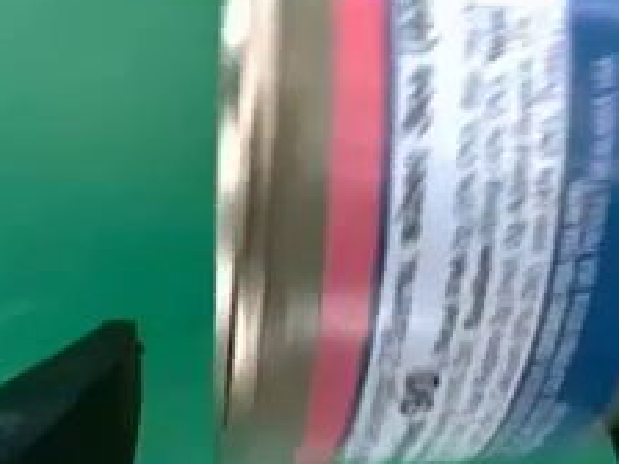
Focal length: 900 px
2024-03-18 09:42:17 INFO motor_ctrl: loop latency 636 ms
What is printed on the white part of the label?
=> Blurry dark text is printed on the white part of the label.
Find the distance between the blue tin at (462, 136) and the camera. Use mm. Answer in a sentence.
=> That's 76mm.
Quick one: depth of point (89, 423)? Use mm. Answer in a sentence.
=> I'd say 88mm.
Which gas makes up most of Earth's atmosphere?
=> Nitrogen makes up most of Earth's atmosphere.
From where this photo was taken, how far away is point (89, 316)? Use mm. Tell me briefly.
=> 161mm from the camera.
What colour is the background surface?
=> The background surface is green.
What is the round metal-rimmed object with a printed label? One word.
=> Can
The blue tin at (462, 136) to point (89, 316), how far? Use mm. Tell me briefly.
=> About 103mm.
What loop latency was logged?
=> The logged loop latency was 636 ms.
